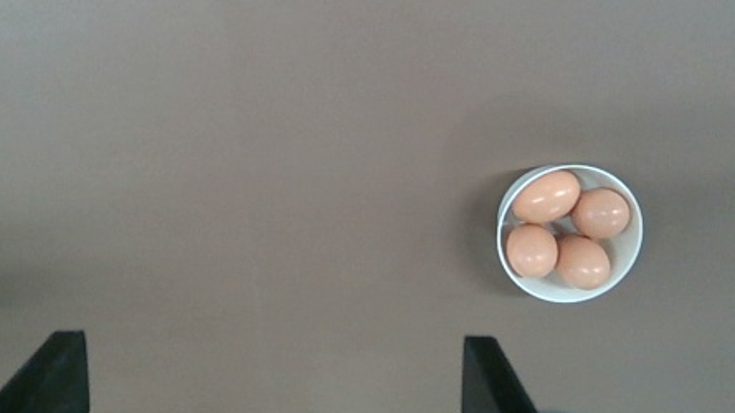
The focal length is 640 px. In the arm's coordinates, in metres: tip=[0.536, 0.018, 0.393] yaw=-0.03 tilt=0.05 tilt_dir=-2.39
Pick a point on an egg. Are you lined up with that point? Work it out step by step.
Egg: at (547, 197)
Going straight down, the gripper lands at: (322, 116)
Offset right in the image ≈ 0.185 m
Offset up in the image ≈ -0.062 m
Image right, in the arm's axes = (cos(yaw), sin(yaw)) = (cos(-0.03), sin(-0.03)) = (1.000, -0.030)
Image up, in the arm's axes = (-sin(yaw), cos(yaw)) = (0.030, 1.000)
Move = offset right · image right + offset up · image up = 0.185 · (1.000, -0.030) + (-0.062) · (0.030, 1.000) = (0.183, -0.068) m
Goal = tip + move = (0.536, 0.018) + (0.183, -0.068) = (0.719, -0.050) m
Length of the move = √(0.183² + (-0.068)²) = 0.195 m
Lined up (within 0.02 m)? 0.195 ≥ 0.02, so no
